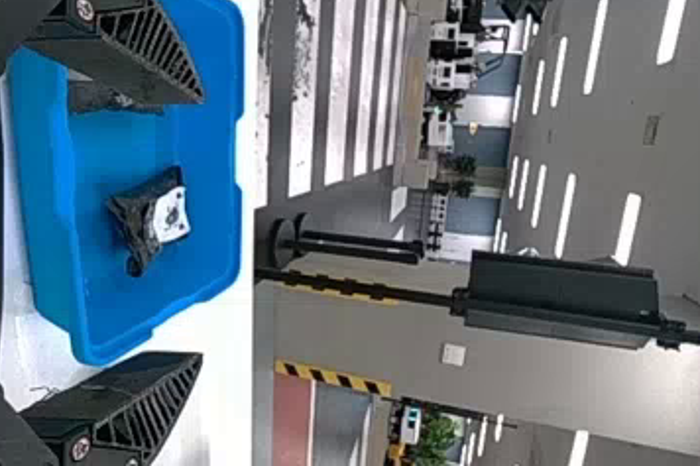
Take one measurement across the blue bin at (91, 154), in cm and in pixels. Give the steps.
True size ≈ 21.0 cm
Edges: (20, 179), (233, 179)
Size in the image = 233 − 20 = 213 px
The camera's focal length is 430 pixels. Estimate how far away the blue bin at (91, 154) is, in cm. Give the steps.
Depth = focal length × true size ÷ size in the image = 430 × 21.0 ÷ 213 = 42.4 cm
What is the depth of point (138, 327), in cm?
37.8
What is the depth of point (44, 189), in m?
0.30
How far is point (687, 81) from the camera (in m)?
3.37
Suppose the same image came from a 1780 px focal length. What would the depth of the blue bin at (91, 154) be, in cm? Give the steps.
Depth = focal length × true size ÷ size in the image = 1780 × 21.0 ÷ 213 = 175.5 cm
